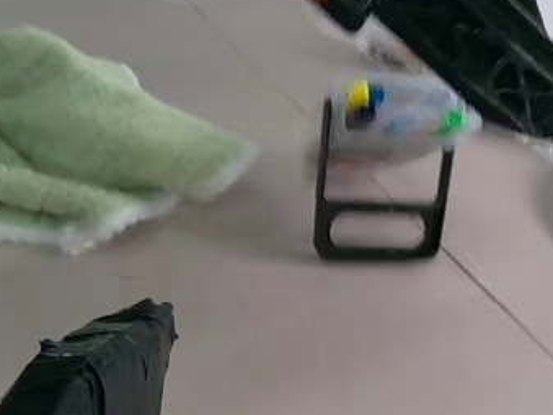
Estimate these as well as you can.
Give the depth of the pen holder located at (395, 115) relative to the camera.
about 0.31 m

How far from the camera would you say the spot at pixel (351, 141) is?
about 0.33 m

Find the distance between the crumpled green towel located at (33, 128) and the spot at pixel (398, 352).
about 0.23 m

